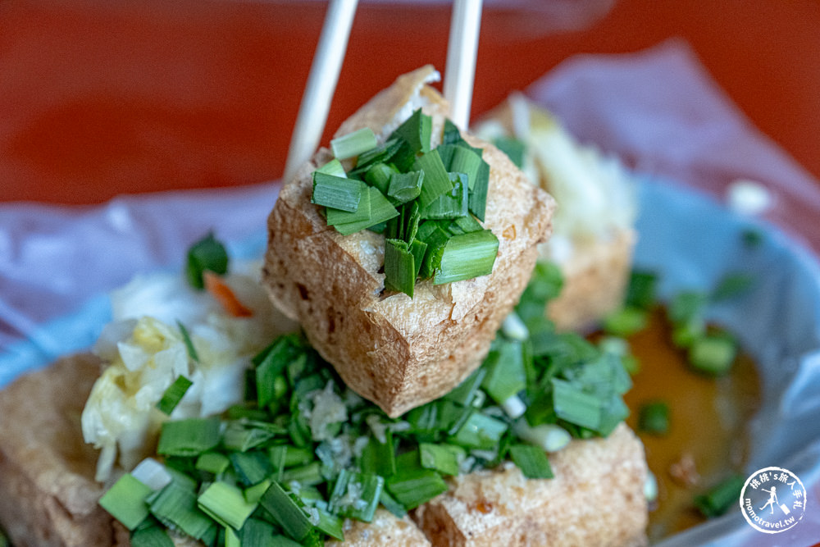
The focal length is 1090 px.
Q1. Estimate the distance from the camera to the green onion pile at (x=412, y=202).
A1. ~16.1 cm

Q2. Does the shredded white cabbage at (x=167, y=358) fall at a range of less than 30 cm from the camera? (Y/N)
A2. Y

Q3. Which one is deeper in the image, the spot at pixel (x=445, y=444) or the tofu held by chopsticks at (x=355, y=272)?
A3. the spot at pixel (x=445, y=444)

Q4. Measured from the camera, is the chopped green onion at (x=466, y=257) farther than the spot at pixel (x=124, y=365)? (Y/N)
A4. N

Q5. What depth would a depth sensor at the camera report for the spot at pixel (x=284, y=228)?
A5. ~16.6 cm

